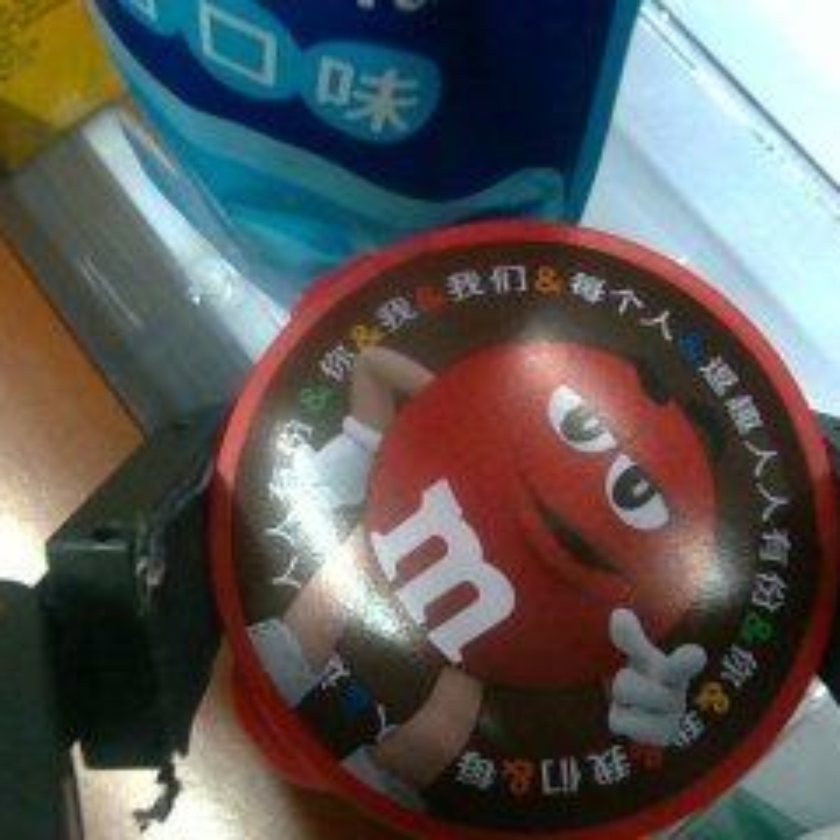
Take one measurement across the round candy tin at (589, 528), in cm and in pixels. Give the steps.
Real span ~ 6.6 cm
Endpoints: (215, 528), (834, 528)
Span in pixels = 834 - 215 = 619 px
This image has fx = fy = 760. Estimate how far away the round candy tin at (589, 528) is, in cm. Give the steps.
Depth = focal length * real span / span in pixels = 760 * 6.6 / 619 = 8.1 cm
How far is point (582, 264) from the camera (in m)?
0.08
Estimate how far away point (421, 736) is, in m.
0.08
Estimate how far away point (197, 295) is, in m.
0.18
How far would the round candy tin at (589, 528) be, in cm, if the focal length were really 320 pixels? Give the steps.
Depth = focal length * real span / span in pixels = 320 * 6.6 / 619 = 3.4 cm
